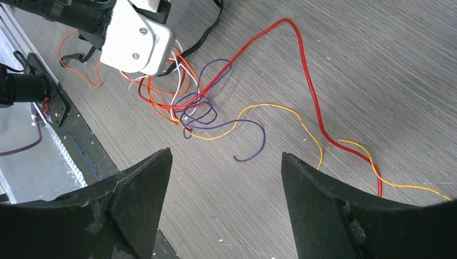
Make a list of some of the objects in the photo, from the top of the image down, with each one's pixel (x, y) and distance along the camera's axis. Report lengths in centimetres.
black strap: [197, 45]; 32.1 cm
black strap: [80, 57]; 46.1 cm

